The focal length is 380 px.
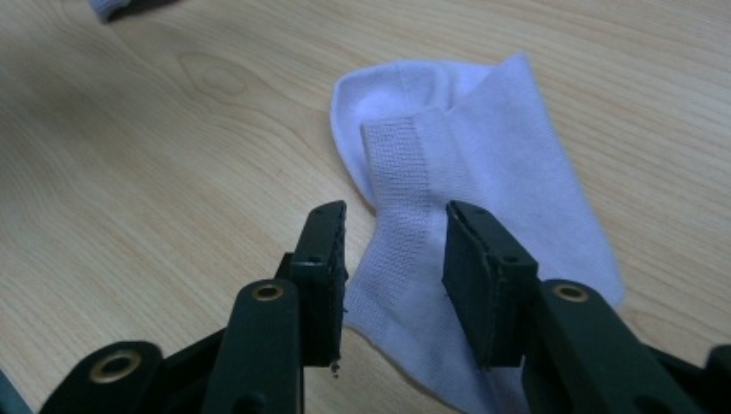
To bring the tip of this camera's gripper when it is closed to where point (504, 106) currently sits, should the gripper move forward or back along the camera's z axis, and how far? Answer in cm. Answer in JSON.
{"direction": "forward", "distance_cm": 1.8}

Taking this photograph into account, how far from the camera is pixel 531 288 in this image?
6.8cm

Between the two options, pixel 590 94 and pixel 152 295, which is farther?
pixel 590 94

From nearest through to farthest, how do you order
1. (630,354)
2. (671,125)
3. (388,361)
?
(630,354) → (388,361) → (671,125)

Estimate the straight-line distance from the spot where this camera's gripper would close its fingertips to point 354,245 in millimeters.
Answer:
24

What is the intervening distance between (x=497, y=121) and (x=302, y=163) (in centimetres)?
7.4

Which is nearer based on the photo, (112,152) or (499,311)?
(499,311)

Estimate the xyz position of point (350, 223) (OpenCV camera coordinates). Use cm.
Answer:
(-0.5, 0.6, 13.5)

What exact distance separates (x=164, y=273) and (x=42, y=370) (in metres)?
0.046

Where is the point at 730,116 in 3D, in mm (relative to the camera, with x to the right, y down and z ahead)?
(140, -34, 143)

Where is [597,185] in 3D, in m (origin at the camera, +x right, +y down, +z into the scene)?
(0.084, -0.008, 0.134)

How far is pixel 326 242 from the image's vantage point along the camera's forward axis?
77mm

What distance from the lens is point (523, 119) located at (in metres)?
0.127

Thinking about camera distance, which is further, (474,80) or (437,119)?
(474,80)

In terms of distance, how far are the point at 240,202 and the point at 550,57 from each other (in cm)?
14.5

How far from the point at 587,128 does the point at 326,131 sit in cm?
10.3

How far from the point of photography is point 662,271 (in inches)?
4.68

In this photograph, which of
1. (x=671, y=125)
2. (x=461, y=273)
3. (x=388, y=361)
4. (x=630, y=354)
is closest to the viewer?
(x=630, y=354)

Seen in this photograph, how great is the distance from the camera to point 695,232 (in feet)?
0.406

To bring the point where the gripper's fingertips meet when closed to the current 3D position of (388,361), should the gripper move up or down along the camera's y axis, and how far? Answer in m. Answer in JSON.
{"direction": "down", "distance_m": 0.040}

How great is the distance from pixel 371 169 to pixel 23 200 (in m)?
0.144

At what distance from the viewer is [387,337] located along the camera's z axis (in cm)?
11.4

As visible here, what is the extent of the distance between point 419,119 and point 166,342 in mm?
110

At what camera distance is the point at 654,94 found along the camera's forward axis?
0.150 metres

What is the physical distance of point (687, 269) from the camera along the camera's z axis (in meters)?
0.119

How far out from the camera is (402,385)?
11.0 centimetres

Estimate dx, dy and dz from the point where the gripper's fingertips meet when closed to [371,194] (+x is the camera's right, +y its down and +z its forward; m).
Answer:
(-0.006, -0.011, 0.023)
